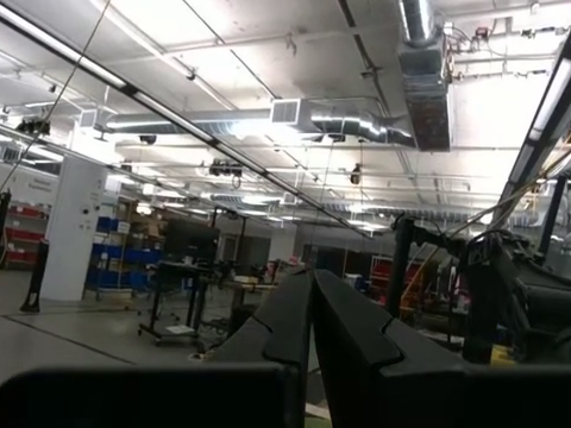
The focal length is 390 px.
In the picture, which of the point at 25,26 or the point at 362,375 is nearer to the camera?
the point at 362,375

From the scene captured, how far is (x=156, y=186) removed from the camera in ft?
18.98

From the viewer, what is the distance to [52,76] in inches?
160.39

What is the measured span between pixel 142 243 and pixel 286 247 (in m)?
2.12

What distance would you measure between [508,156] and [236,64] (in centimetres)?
330.0

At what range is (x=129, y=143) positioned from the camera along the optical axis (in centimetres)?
540.5

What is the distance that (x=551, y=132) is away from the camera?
2.91 metres

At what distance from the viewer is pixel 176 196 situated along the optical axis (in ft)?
19.05

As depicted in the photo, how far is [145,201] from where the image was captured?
575.4 centimetres

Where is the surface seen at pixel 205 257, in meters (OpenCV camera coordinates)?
(-1.065, 0.573, 5.057)

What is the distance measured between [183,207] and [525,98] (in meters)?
4.44

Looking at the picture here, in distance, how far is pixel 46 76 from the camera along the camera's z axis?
160.62 inches

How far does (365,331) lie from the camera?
6.9cm

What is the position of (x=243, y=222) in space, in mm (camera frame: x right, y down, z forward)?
(-632, 133, 5693)

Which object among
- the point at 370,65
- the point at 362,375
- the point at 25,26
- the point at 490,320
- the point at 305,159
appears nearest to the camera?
the point at 362,375

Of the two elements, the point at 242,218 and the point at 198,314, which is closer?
the point at 198,314

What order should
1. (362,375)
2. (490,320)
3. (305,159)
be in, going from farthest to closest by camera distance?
1. (305,159)
2. (490,320)
3. (362,375)

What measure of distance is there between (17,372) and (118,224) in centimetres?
286.3

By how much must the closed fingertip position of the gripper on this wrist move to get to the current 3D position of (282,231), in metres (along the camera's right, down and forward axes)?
(-0.060, 0.236, 5.612)

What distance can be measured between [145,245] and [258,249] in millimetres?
1671

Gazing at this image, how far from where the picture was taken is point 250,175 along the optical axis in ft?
19.13

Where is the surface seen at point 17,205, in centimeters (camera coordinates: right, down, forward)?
(-365.6, -12.1, 511.2)

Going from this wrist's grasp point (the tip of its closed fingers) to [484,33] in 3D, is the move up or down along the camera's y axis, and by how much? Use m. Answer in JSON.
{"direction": "up", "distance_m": 1.324}

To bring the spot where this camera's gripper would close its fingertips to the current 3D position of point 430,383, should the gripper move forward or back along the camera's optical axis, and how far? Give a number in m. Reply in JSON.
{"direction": "back", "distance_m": 0.067}

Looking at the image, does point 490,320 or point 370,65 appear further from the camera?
point 370,65

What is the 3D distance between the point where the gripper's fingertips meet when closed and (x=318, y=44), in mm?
3465

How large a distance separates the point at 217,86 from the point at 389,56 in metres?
1.77
